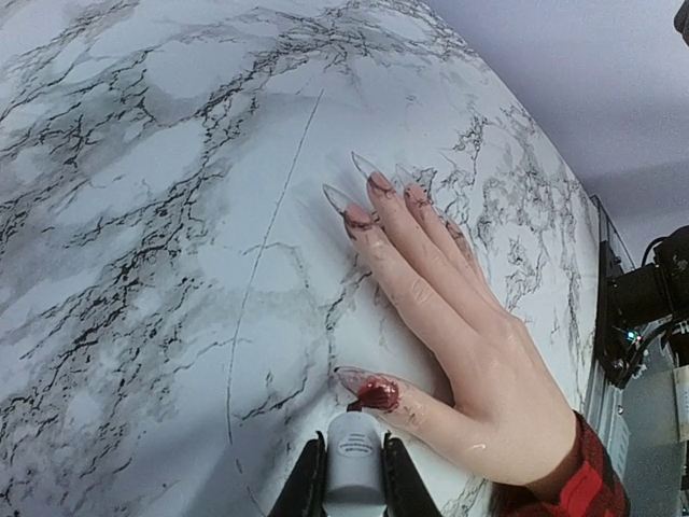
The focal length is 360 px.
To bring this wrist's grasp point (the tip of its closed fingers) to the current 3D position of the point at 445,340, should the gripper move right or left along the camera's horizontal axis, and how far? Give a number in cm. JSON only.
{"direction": "right", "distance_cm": 3.7}

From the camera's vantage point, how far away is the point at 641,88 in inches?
13.73

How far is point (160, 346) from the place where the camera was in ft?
0.345

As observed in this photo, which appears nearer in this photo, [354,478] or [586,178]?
[354,478]

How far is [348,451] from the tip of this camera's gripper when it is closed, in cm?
1.5

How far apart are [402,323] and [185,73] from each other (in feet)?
0.526

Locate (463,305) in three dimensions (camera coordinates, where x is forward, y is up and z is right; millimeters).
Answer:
(153, -17, 49)

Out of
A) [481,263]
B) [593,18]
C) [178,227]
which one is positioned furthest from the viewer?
[593,18]

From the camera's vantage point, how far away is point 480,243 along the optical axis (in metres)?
0.223

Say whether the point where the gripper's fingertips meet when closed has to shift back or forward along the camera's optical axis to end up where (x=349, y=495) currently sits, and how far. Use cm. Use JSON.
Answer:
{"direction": "back", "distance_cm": 2.7}

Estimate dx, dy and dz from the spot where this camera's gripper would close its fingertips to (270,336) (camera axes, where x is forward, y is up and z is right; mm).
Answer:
(35, 27, -30)

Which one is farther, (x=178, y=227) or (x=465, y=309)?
(x=465, y=309)

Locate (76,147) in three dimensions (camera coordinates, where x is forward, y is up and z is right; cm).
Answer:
(10.9, 4.6, -10.7)

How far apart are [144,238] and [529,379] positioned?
170mm

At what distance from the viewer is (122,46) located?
0.440ft

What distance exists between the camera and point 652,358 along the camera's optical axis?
41.4cm

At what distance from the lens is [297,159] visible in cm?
16.6

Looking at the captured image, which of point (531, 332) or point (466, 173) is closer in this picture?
point (531, 332)

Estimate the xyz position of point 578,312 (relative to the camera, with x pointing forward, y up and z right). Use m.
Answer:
(0.276, -0.041, 0.200)

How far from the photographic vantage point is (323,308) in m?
0.144

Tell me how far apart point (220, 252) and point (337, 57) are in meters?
0.169

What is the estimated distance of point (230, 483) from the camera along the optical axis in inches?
3.93

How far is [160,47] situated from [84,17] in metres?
0.053

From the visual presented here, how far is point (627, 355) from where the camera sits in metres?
0.290

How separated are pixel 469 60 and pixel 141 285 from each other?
16.60 inches

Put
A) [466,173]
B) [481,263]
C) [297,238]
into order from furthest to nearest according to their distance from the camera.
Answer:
[466,173]
[481,263]
[297,238]

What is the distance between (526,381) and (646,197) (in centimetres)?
50.2
